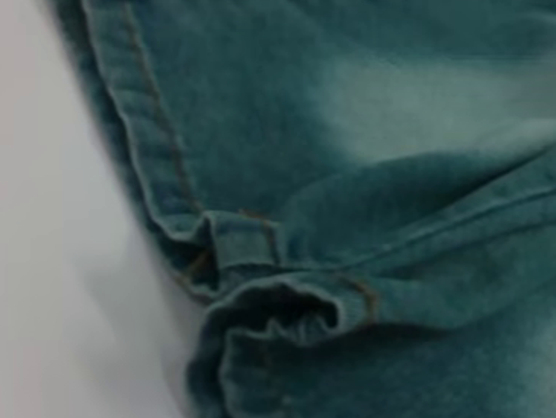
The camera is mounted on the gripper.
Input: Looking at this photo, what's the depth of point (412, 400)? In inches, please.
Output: 10.3
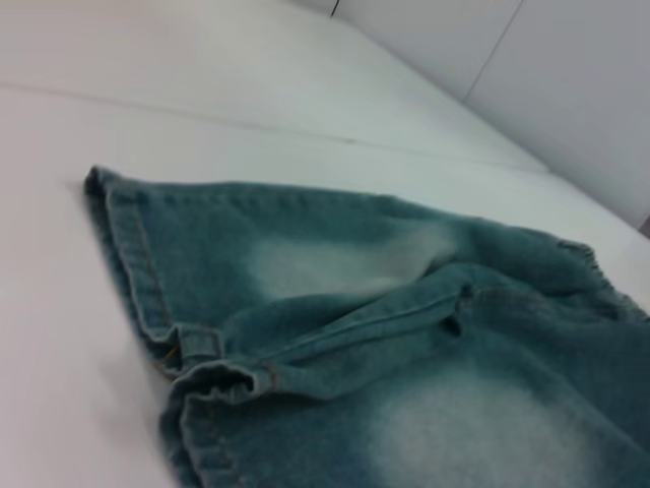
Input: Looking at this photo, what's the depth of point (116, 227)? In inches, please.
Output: 14.2
